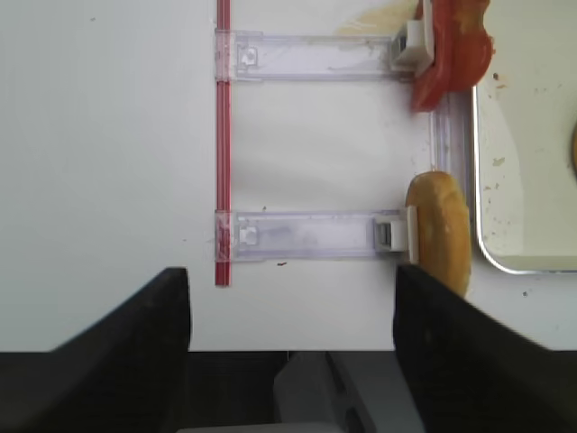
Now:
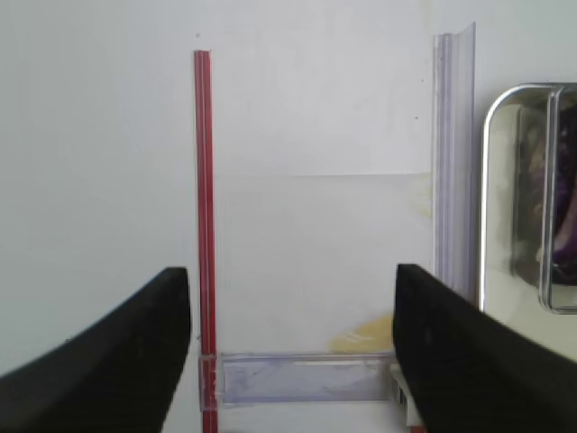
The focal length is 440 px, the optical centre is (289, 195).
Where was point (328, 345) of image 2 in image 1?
[333, 27]
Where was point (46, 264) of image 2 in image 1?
out of view
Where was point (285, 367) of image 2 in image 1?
[293, 48]
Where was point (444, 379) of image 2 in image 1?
on the gripper
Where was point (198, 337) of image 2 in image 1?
[214, 21]
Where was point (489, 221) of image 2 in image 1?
out of view
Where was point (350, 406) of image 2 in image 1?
[354, 86]
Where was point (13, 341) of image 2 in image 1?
[41, 16]
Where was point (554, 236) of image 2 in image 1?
out of view
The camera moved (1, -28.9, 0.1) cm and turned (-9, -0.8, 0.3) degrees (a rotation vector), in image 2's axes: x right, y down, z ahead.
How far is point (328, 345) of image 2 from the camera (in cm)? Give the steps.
Same point in image 1: (333, 27)
Lens distortion: small
With the camera's turn undone = (333, 27) rotated by (9, 0.8, -0.3) degrees = (342, -59)
Parallax in y = -59 - 345 = -404 px
Pixels from centre = -59 - 195 = -254 px
Depth = (focal length · move down - pixels from centre · move ahead) / parallax = (440 · (-28.9) - (-254) · 0.1) / (-404) = (-12716 - (-25.4)) / (-404) = -12690.6 / (-404) = 31.4 cm
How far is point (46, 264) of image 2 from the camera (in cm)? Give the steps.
Same point in image 1: out of view, so can't triangulate
Estimated depth ≈ 30.9 cm
